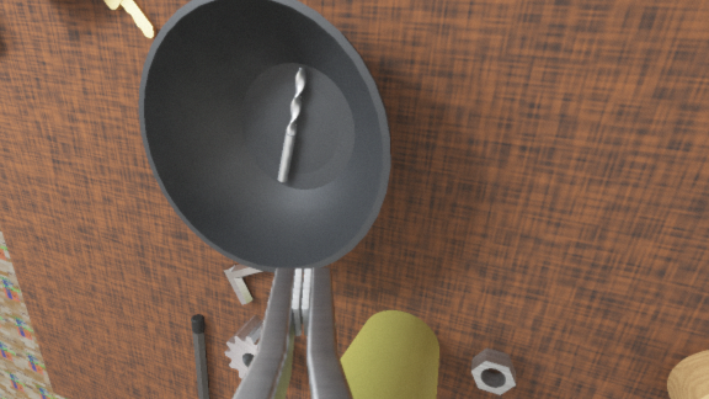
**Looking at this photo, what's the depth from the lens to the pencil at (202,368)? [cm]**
approx. 29.3 cm

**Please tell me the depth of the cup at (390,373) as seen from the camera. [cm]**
approx. 17.7 cm

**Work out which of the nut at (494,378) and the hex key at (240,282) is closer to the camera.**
the nut

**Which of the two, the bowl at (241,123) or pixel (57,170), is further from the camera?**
pixel (57,170)

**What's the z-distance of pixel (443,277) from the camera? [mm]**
approx. 209 mm

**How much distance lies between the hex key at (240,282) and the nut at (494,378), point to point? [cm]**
approx. 15.7 cm

